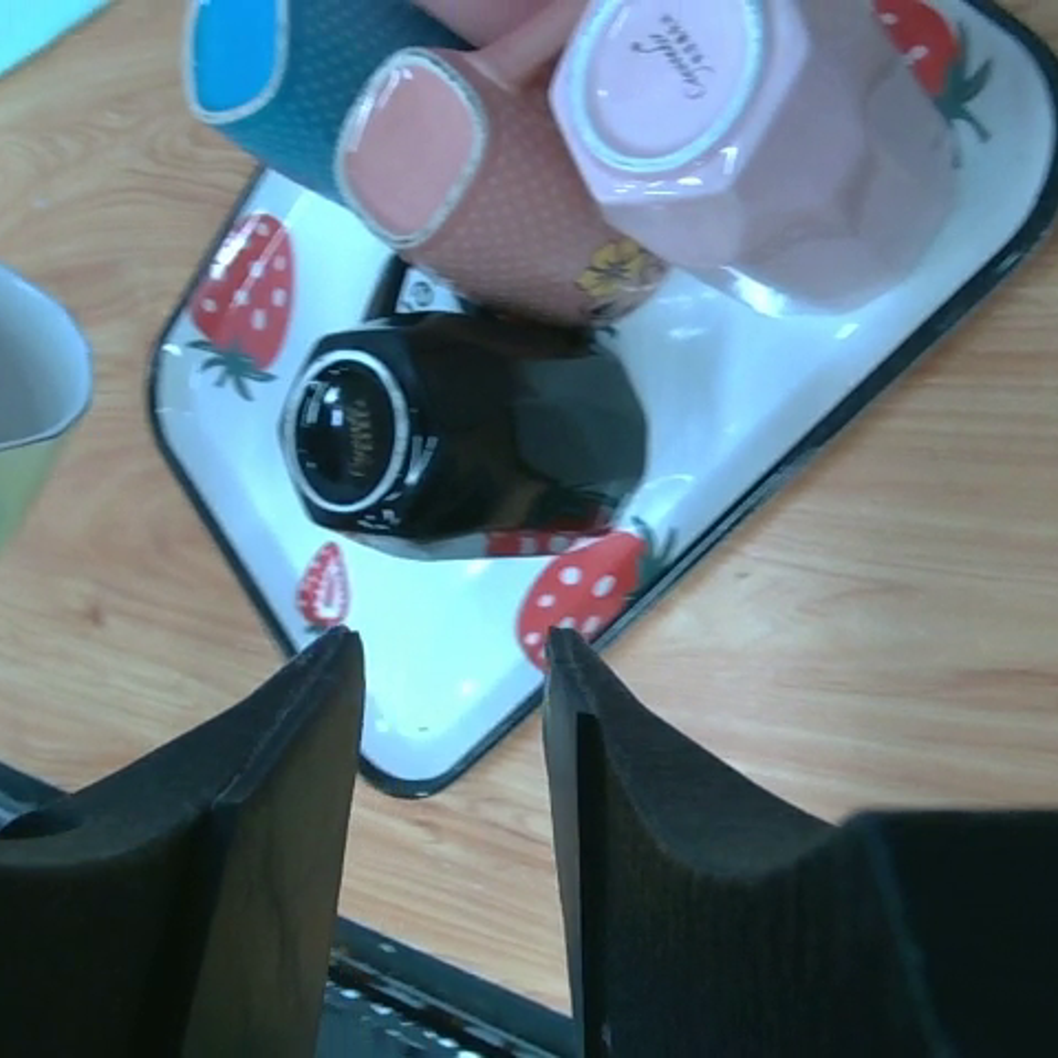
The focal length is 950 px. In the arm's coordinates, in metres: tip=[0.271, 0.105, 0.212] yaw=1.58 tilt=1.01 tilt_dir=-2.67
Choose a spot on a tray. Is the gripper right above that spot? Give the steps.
Tray: pixel (710, 375)
Going straight down, the gripper lands at: (821, 577)
Gap right in the picture ~ -0.036 m
Gap up in the picture ~ 0.068 m
Picture right, in the arm's axes = (cos(yaw), sin(yaw)) = (cos(1.58), sin(1.58)) = (-0.009, 1.000)
Picture up, in the arm's axes = (-sin(yaw), cos(yaw)) = (-1.000, -0.009)
Move = gap right * picture right + gap up * picture up = -0.036 * (-0.009, 1.000) + 0.068 * (-1.000, -0.009) = (-0.068, -0.037) m
Target = tip + move = (0.271, 0.105) + (-0.068, -0.037) = (0.203, 0.068) m
Length of the move = sqrt((-0.068)**2 + (-0.037)**2) = 0.077 m
Lined up (within 0.02 m)? 0.077 >= 0.02, so no
